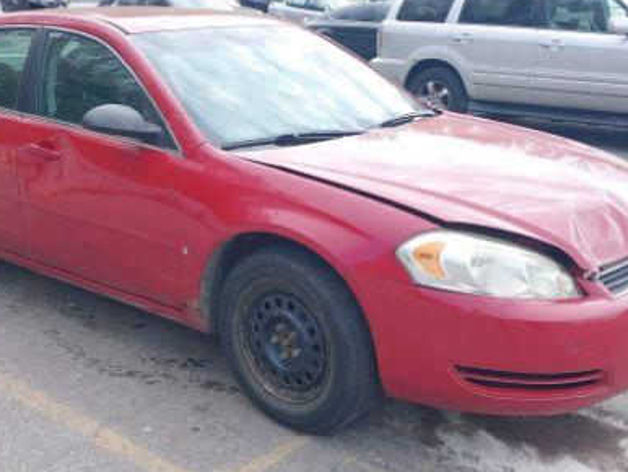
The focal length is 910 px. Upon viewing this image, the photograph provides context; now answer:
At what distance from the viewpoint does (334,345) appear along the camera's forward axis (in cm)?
343

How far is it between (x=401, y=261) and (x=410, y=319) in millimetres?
209

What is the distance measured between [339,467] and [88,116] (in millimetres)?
1829

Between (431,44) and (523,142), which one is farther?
(431,44)

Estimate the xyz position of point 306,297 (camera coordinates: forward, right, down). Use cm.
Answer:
(347, -3, 23)

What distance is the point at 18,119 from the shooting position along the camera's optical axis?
460 cm

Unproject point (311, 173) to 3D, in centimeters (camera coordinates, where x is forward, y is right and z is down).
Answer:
(360, -1, -25)

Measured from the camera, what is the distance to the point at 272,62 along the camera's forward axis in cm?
455

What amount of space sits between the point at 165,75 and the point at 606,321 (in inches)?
85.0

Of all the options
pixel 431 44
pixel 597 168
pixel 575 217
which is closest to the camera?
pixel 575 217

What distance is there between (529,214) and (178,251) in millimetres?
1473

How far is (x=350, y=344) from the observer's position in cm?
338

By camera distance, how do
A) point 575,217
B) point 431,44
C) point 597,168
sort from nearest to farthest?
point 575,217
point 597,168
point 431,44

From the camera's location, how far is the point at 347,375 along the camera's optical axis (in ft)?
11.2

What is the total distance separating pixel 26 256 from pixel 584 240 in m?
2.85

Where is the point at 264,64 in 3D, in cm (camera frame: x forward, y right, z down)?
(451, -25, -85)

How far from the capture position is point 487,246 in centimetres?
324

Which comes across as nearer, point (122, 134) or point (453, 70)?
point (122, 134)

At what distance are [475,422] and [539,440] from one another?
0.87 feet

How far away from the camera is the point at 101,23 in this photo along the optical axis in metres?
4.42

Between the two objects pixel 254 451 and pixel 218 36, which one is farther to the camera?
pixel 218 36

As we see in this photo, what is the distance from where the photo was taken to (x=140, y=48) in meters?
4.22

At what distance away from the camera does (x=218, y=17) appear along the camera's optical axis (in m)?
4.85
